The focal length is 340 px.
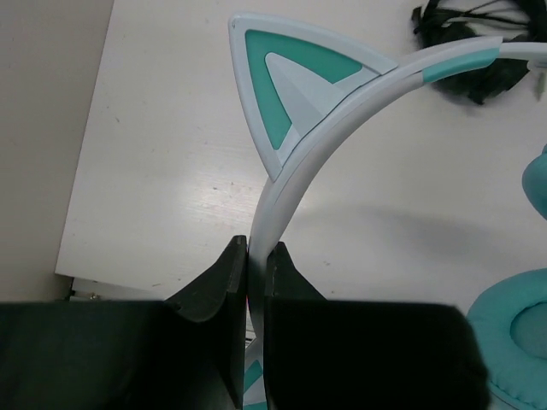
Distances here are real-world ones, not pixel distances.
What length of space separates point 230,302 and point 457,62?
0.100 meters

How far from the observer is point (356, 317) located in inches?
1.29

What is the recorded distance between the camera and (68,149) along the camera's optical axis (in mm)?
479

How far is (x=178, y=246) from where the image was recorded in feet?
1.572

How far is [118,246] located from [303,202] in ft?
0.903

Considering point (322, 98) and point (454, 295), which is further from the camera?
point (454, 295)

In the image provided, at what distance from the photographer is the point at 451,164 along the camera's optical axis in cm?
46.6

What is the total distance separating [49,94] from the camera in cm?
42.9

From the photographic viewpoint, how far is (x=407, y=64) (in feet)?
0.342

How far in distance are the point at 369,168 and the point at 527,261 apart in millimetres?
245

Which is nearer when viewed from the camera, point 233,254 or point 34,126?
point 233,254

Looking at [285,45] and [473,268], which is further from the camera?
[473,268]

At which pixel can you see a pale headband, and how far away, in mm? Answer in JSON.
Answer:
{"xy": [295, 171], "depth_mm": 114}

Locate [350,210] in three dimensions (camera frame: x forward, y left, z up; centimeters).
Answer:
(46.9, -10.8, -0.3)

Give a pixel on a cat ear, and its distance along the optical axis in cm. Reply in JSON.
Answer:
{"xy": [295, 81], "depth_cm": 10.6}

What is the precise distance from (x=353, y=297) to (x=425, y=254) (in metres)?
0.114

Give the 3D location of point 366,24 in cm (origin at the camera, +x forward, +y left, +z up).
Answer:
(49.2, -13.7, 27.2)

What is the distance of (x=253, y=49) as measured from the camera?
10.3cm

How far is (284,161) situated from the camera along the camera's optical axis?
4.48 inches
